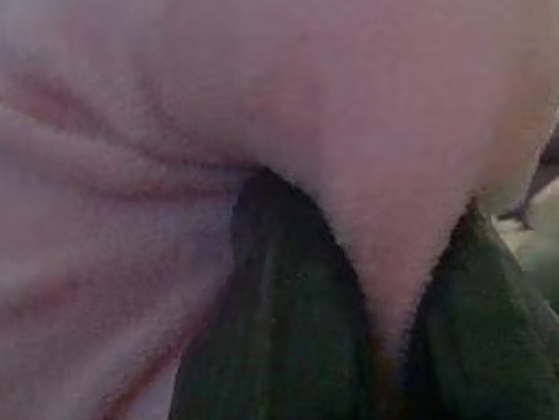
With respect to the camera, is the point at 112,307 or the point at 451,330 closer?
the point at 451,330

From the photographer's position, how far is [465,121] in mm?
72

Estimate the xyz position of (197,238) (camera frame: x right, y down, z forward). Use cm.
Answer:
(-1.1, 0.4, 10.0)

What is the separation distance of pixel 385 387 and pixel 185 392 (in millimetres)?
18

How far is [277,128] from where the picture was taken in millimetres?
80

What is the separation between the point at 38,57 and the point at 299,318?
68 millimetres

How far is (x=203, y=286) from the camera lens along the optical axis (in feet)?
0.325

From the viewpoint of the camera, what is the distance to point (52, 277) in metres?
0.100

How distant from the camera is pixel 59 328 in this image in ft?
0.323

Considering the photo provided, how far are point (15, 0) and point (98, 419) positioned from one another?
0.067m

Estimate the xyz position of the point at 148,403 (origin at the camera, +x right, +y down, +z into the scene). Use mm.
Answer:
(-17, 25, 94)

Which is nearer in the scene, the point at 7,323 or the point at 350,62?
the point at 350,62

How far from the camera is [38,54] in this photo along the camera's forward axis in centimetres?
10.7

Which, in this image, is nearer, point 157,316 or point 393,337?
point 393,337

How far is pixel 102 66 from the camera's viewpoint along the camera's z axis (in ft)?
0.327

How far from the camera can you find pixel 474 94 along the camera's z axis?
74 mm

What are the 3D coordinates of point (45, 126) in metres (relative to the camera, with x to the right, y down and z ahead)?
(-0.035, -0.012, 0.106)

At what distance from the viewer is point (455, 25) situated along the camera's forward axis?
0.253 feet
